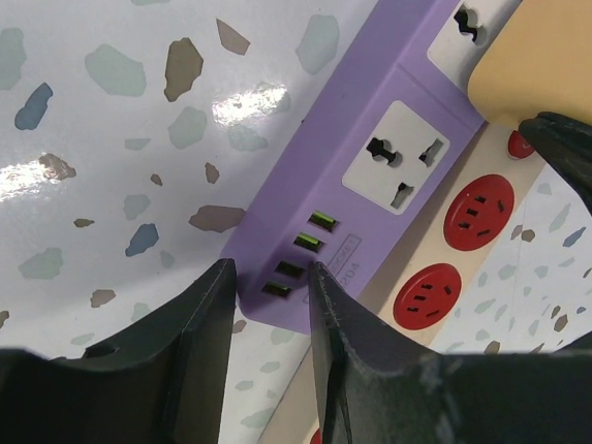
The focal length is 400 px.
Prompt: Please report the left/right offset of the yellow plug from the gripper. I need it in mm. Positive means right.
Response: +80

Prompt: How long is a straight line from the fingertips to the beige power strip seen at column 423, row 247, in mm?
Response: 67

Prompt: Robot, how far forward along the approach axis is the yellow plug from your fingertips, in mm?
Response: 20

